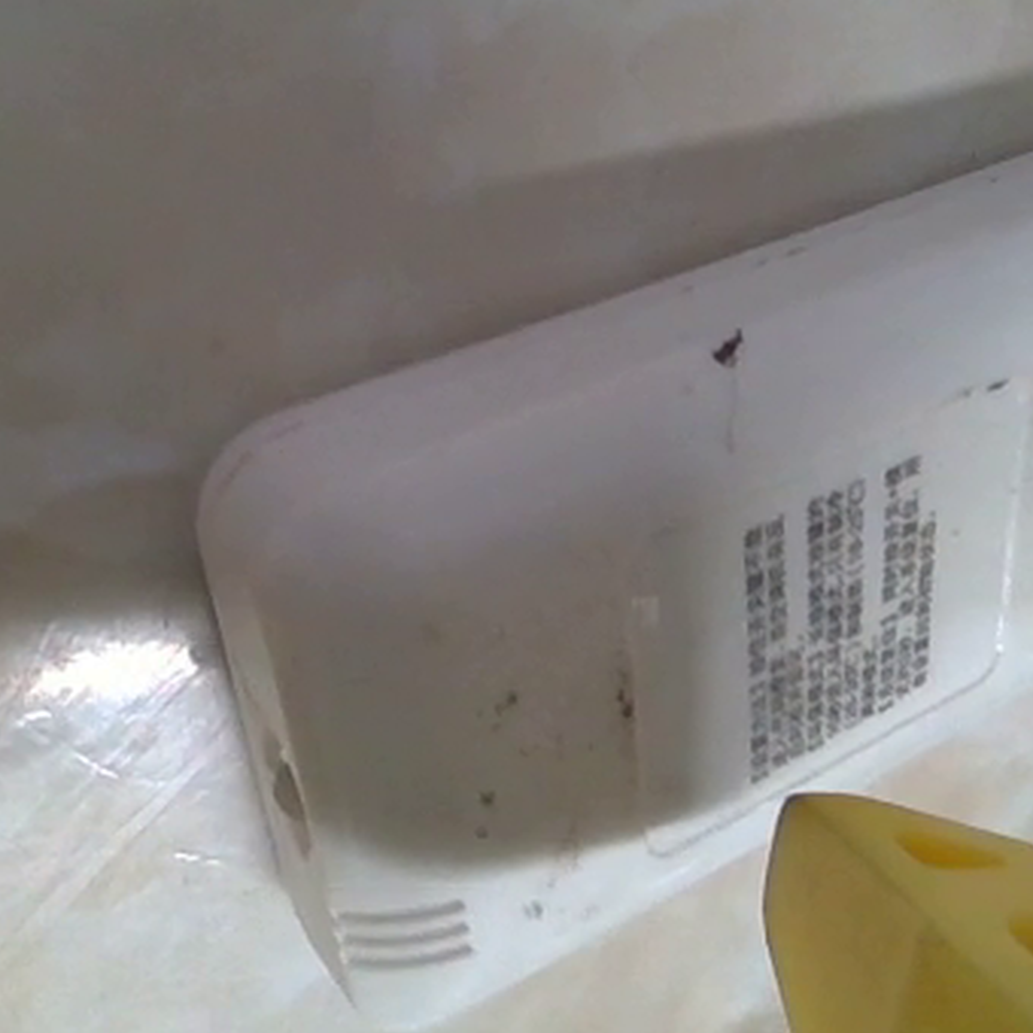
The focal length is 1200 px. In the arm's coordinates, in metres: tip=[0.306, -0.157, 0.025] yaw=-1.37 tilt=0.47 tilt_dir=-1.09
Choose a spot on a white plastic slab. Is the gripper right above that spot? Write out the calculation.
White plastic slab: at (642, 566)
Going straight down, the gripper lands at: (367, 847)
Error right in the image ≈ 0.019 m
Error up in the image ≈ 0.024 m
Image right, in the arm's axes = (cos(yaw), sin(yaw)) = (cos(-1.37), sin(-1.37)) = (0.199, -0.980)
Image up, in the arm's axes = (-sin(yaw), cos(yaw)) = (0.980, 0.199)
Move = error right · image right + error up · image up = 0.019 · (0.199, -0.980) + 0.024 · (0.980, 0.199) = (0.027, -0.014) m
New position = tip + move = (0.306, -0.157) + (0.027, -0.014) = (0.333, -0.171) m
Distance to move = √(0.027² + (-0.014)²) = 0.030 m
Lined up (within 0.02 m)? 0.030 ≥ 0.02, so no
